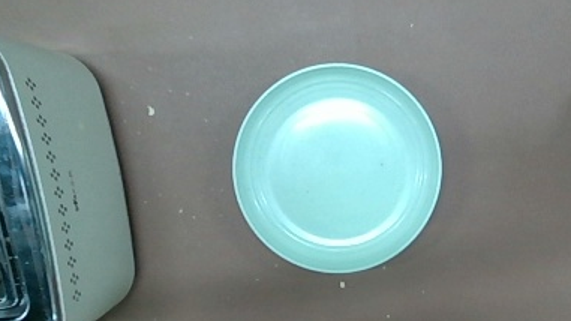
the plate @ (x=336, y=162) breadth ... 7.8 in
